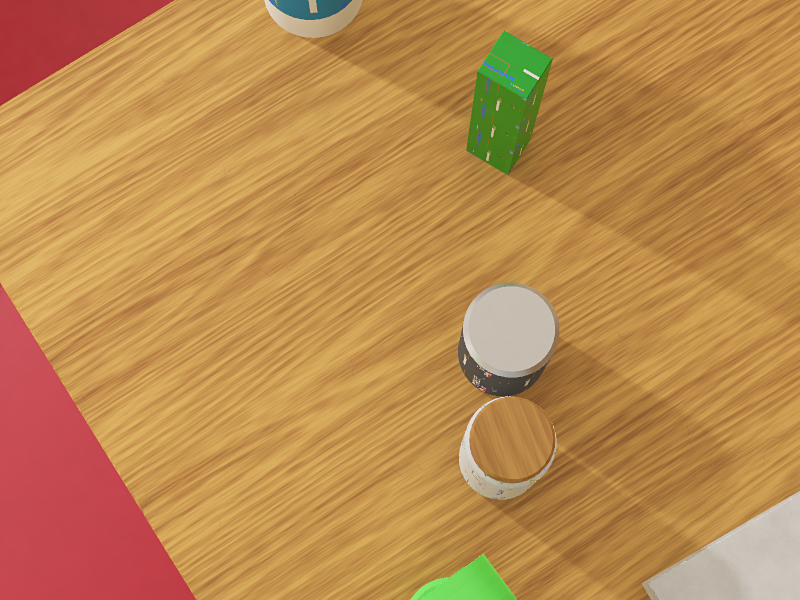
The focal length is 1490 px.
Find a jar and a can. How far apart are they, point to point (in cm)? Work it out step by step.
Jar: pixel (507, 447), depth: about 108.0 cm
Can: pixel (507, 338), depth: about 113.1 cm
Difference in the image plane: about 7.8 cm
Depth difference = 113.1 - 108.0 = 5.1 cm
Distance = sqrt(difference in the image plane^2 + depth difference^2) = sqrt(7.8^2 + 5.1^2) = 9.3 cm
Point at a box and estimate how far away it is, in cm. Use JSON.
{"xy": [507, 101], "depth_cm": 110.9}
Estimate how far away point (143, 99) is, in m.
1.286
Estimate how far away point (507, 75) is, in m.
1.087
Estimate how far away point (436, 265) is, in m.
1.256
